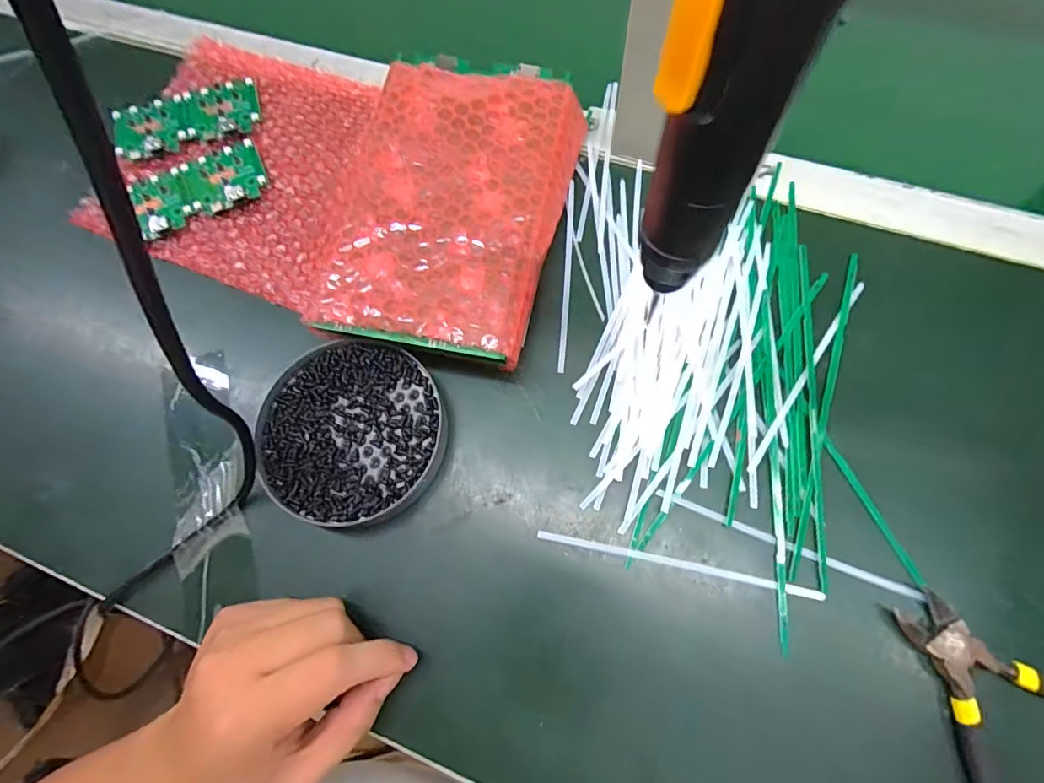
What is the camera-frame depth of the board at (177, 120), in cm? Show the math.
Edge pixels: (112, 138), (259, 103)
Actual span across the view: about 12.0 cm
Span in the image = sqrt((259 - 112)^2 + (138 - 103)^2) = 151 px
Focal length: about 480 px
Depth = focal length * actual span / span in the image = 480 * 12.0 / 151 = 38.1 cm
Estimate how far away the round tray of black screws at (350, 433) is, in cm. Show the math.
Edge pixels: (254, 433), (445, 433)
Actual span across the view: about 11.7 cm
Span in the image = 445 - 254 = 191 px
Depth = focal length * actual span / span in the image = 480 * 11.7 / 191 = 29.4 cm
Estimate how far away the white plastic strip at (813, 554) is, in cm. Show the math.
Edge pixels: (672, 500), (924, 597)
Actual span across the view: about 15.1 cm
Span in the image = sqrt((924 - 672)^2 + (597 - 500)^2) = 270 px
Depth = focal length * actual span / span in the image = 480 * 15.1 / 270 = 26.8 cm
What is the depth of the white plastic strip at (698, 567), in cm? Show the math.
Edge pixels: (537, 533), (825, 596)
Actual span across the view: about 16.5 cm
Span in the image = sqrt((825 - 537)^2 + (596 - 533)^2) = 295 px
Depth = focal length * actual span / span in the image = 480 * 16.5 / 295 = 26.8 cm
